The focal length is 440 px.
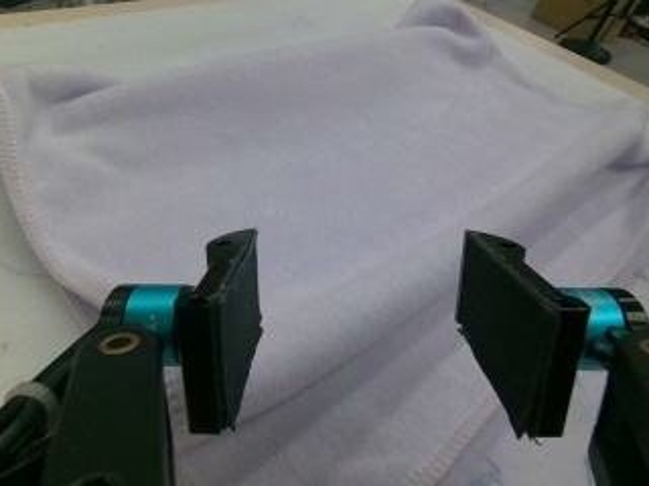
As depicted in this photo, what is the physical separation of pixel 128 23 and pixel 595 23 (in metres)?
2.76

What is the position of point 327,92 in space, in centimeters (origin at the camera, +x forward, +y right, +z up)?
(28.6, 0.2, 9.8)

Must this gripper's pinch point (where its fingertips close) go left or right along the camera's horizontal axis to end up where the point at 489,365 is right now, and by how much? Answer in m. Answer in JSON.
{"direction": "right", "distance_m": 0.026}

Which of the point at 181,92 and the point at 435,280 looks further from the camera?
the point at 181,92

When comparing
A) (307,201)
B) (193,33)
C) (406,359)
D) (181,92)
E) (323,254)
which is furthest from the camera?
(193,33)

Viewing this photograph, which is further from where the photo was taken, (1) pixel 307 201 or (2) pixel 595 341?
(1) pixel 307 201

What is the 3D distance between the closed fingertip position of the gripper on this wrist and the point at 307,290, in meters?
0.07

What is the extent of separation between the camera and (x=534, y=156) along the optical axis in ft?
0.95

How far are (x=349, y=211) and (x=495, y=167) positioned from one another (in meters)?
0.11

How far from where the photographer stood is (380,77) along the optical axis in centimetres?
31.3

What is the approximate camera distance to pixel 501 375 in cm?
8.4

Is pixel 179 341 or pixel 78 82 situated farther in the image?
pixel 78 82

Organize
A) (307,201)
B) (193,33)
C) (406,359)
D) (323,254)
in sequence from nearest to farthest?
(406,359)
(323,254)
(307,201)
(193,33)

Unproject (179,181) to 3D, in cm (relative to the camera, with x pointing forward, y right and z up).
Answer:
(21.7, -7.2, 3.1)

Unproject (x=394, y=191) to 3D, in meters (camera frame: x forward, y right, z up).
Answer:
(0.240, 0.038, 0.028)

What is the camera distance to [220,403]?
0.243 feet

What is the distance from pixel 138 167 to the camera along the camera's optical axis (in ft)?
0.72

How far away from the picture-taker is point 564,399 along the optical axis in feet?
0.24

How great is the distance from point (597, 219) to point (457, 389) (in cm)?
15.5

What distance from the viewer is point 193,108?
24.6 centimetres

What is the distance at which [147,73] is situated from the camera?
28.2cm

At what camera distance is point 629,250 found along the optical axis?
237mm

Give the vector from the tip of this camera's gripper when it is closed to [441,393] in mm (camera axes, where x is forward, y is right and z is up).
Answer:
(48, 35, -48)

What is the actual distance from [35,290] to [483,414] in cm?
17.2

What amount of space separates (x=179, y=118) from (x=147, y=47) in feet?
0.34

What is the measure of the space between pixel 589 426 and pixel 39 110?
0.27 m

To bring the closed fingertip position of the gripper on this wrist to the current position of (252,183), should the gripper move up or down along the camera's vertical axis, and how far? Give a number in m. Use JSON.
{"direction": "up", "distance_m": 0.038}
